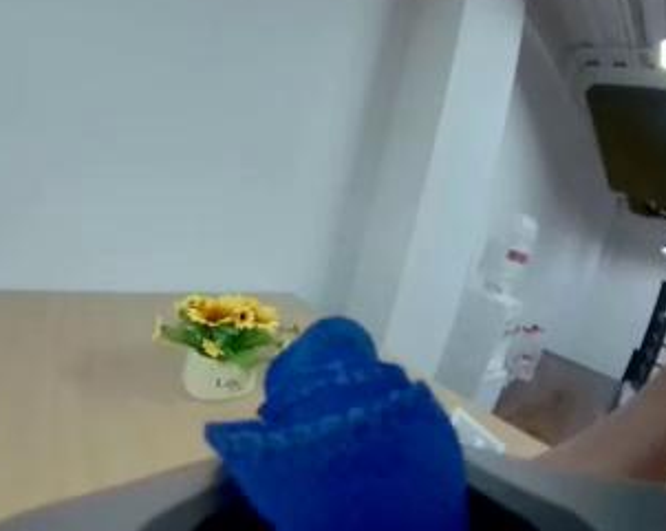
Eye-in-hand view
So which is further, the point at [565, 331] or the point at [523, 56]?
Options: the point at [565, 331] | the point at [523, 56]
the point at [565, 331]

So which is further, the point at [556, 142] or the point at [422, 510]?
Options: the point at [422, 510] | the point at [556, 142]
the point at [556, 142]

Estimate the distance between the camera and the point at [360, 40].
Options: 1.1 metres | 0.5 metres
1.1 metres

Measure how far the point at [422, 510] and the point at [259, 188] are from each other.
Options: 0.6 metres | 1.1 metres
1.1 metres

